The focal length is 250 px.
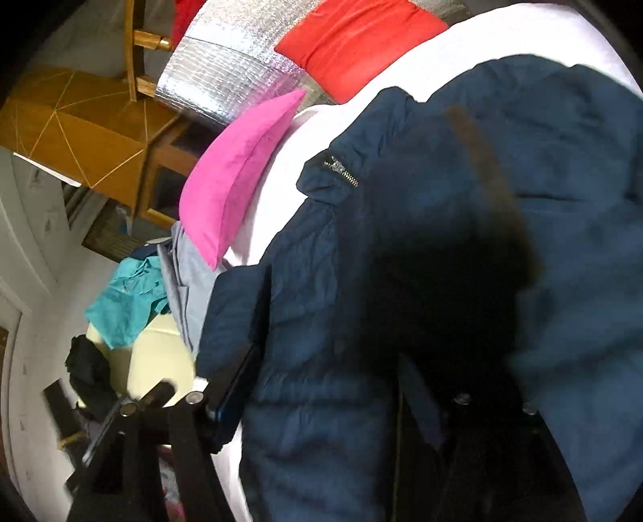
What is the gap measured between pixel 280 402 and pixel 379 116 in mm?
309

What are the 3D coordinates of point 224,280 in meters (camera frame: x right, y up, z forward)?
(-0.144, 0.003, 0.327)

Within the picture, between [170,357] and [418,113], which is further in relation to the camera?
[170,357]

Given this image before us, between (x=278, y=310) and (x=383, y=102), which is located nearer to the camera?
(x=383, y=102)

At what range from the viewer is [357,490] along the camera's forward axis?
12.5cm

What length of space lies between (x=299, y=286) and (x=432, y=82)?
335 mm

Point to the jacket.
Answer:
[563, 181]

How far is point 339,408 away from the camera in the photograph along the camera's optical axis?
17.1 centimetres

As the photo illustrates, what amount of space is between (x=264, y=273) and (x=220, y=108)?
0.817 metres

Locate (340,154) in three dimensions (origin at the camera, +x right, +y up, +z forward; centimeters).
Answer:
(1.4, 13.1, 22.9)

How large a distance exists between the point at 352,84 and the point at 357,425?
654 mm

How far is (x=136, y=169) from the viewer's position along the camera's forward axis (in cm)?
66.1

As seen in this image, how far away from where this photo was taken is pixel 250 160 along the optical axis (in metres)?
0.412

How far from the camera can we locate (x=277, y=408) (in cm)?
22.4

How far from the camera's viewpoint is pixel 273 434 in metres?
0.212

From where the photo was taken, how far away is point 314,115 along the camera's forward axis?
0.446 metres

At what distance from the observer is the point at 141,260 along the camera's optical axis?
0.758 metres

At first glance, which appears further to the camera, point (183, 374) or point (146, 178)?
point (146, 178)
